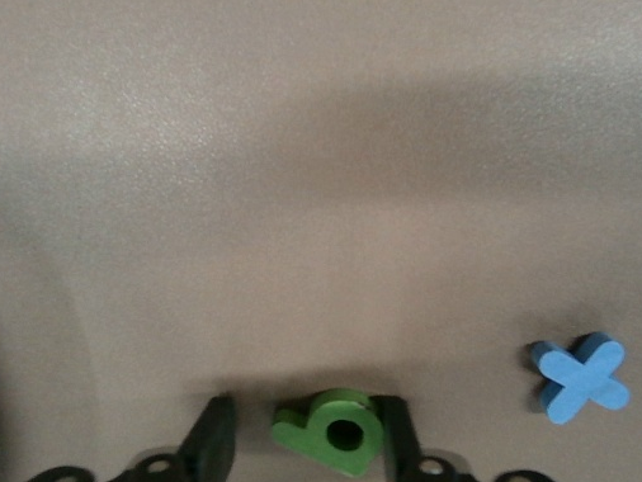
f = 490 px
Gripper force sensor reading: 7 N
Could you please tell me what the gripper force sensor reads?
7 N

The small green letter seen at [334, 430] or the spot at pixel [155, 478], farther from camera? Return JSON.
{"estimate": "small green letter seen at [334, 430]"}

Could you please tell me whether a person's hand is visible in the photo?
No, there is no person's hand visible in the photo.

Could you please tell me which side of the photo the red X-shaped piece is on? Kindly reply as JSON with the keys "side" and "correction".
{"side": "right", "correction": "The X-shaped piece is blue, not red."}

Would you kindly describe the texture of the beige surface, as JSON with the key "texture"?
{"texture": "fine-grained, slightly pebbled with a soft sheen"}

